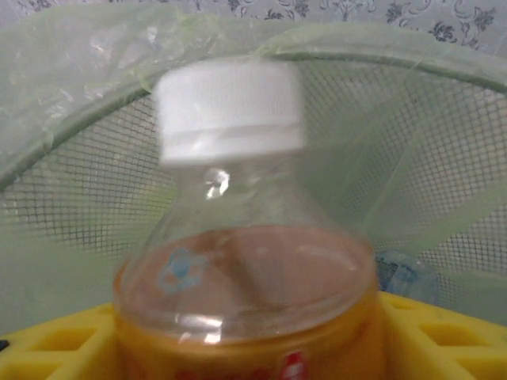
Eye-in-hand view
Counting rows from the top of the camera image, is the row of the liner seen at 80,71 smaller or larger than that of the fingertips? The row number is smaller for the liner seen at 80,71.
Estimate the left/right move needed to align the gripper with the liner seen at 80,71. About 7.2 cm to the left.
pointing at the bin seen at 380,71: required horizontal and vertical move 5.6 cm to the right and 6.1 cm up.
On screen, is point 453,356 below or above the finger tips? Point 453,356 appears below the finger tips in the picture.
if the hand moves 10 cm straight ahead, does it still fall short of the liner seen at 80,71 Nope.
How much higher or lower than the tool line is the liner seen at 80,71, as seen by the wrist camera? Should be 6.2 cm up.
